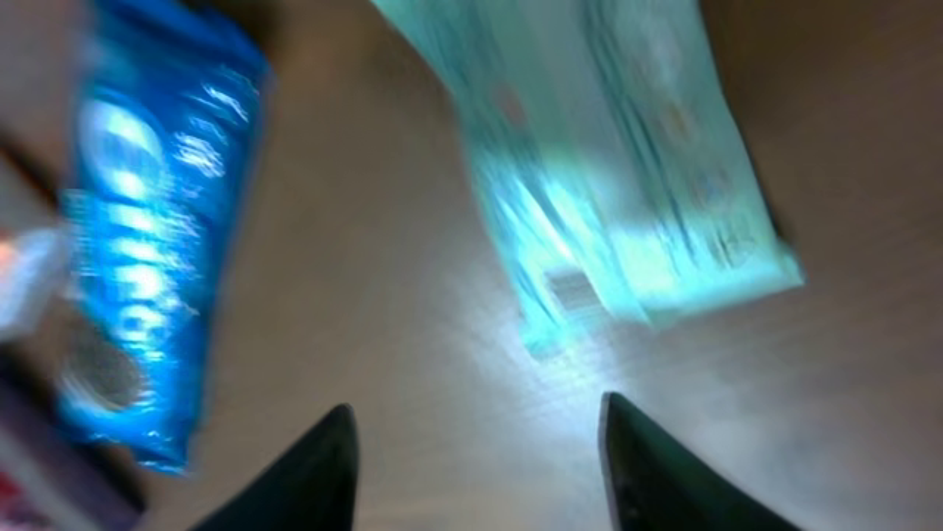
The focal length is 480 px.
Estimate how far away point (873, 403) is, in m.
0.158
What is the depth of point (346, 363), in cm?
19.8
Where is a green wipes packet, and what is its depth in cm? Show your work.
Location: (624, 208)
Endpoints: (475, 186), (719, 91)
Span in pixels = sqrt((719 - 475)^2 + (186 - 91)^2) = 262 px
Real span ≈ 7.7 cm
Depth = focal length * real span / span in pixels = 480 * 7.7 / 262 = 14.1 cm
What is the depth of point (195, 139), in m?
0.153
